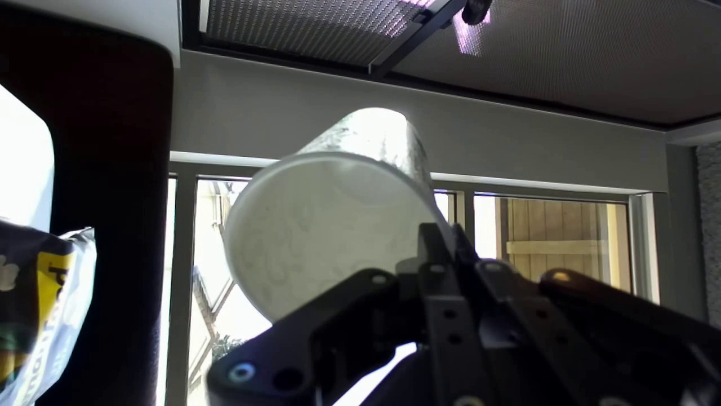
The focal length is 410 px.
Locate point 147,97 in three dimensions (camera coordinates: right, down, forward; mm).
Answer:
(-432, -213, 826)

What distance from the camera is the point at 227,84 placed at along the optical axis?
3.296 ft

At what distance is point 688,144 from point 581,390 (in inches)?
74.24

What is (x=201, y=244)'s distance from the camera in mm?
1093

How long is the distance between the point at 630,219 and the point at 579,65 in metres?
0.806

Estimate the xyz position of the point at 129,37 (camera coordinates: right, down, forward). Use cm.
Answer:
(-46.1, -32.9, 81.3)

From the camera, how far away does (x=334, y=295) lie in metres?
0.111

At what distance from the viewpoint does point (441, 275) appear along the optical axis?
0.123 m

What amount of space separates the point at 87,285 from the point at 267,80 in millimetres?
849

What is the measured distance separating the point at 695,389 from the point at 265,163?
1055 mm

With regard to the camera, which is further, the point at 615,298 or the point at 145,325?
the point at 145,325

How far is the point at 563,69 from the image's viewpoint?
3.585 ft

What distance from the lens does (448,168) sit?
4.010 ft

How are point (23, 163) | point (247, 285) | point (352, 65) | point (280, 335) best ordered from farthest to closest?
point (352, 65) → point (23, 163) → point (247, 285) → point (280, 335)

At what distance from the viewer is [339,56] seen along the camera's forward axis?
103.2 cm

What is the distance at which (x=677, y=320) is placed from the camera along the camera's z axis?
101 mm

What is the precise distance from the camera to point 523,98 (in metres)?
1.302

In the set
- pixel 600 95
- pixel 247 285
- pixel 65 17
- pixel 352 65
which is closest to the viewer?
pixel 247 285

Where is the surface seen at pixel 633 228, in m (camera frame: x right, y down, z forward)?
(1.013, 0.088, 1.552)

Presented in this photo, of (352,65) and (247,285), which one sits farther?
(352,65)

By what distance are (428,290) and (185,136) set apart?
97.6 centimetres

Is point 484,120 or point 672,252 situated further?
point 672,252

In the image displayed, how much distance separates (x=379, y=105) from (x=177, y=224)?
618 mm
